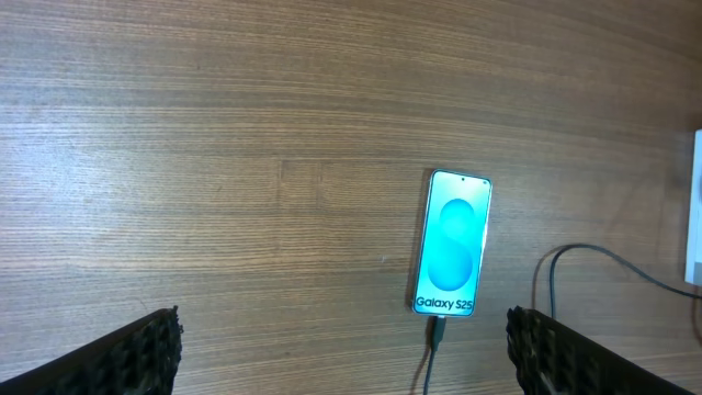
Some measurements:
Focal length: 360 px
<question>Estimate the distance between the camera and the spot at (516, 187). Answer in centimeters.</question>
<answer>Around 39.3cm.</answer>
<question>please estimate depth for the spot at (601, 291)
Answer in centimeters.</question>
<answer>Around 42.9cm.</answer>
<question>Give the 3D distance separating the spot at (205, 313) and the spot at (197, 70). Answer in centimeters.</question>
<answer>Around 21.1cm.</answer>
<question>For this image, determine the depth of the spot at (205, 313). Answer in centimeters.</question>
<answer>Around 31.0cm.</answer>
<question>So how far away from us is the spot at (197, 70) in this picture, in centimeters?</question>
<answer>Around 30.5cm.</answer>
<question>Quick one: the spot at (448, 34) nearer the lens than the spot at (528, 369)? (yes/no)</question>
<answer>No.</answer>
